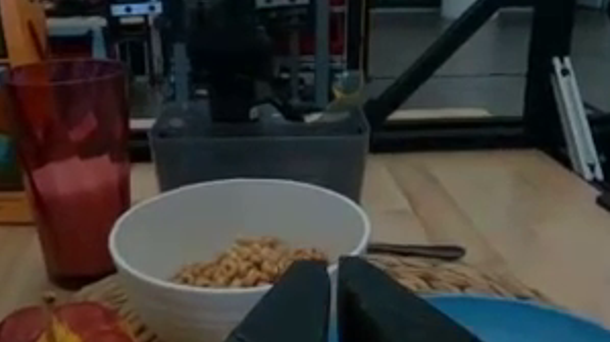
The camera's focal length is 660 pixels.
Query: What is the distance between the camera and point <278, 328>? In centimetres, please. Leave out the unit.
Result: 7.7
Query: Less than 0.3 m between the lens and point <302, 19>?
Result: No.
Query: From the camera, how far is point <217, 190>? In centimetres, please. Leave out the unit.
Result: 47.0
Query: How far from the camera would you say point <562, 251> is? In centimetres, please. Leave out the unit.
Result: 54.7
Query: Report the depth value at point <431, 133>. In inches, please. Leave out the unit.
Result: 31.7
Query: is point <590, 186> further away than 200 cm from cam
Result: No.
